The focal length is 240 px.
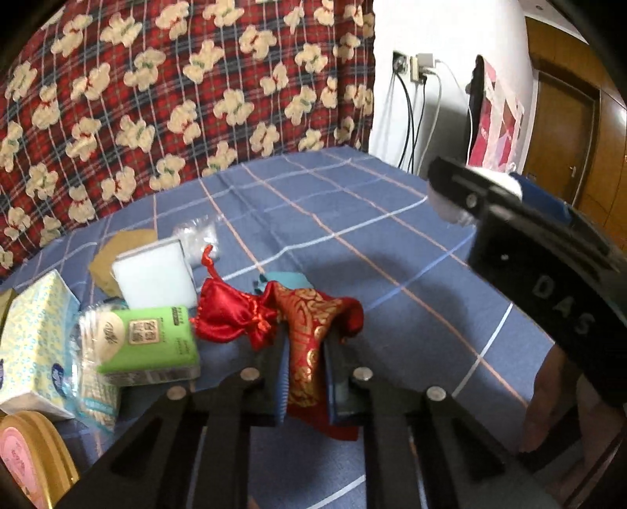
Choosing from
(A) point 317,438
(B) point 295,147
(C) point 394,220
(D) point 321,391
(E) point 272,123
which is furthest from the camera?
(B) point 295,147

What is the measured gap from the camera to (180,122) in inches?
12.60

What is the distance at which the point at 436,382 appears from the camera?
0.128 metres

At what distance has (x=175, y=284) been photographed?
155mm

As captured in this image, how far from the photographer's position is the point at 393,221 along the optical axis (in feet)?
0.906

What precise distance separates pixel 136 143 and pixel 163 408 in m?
0.428

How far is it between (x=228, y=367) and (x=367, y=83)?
0.609 m

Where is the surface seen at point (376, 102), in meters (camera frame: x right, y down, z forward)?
(0.191, -0.452, 0.520)

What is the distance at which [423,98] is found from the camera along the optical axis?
0.558m

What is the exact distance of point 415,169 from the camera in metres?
0.730

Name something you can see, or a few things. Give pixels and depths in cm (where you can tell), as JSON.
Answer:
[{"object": "blue checked cloth", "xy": [353, 219], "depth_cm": 27.6}, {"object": "clear bag", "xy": [196, 237]}, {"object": "green pack", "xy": [153, 337], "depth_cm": 12.0}, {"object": "white sponge block", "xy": [153, 274], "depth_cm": 14.6}, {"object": "tissue box", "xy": [31, 341]}, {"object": "round tin", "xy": [28, 454]}]

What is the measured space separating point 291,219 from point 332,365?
21.6 cm

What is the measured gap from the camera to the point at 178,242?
0.156m

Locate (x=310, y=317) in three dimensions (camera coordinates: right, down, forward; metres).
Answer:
(0.002, 0.022, 0.106)

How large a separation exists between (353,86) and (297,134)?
0.179 m

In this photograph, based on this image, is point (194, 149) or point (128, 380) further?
point (194, 149)

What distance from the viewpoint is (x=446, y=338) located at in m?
0.154

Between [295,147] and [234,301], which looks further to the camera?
[295,147]
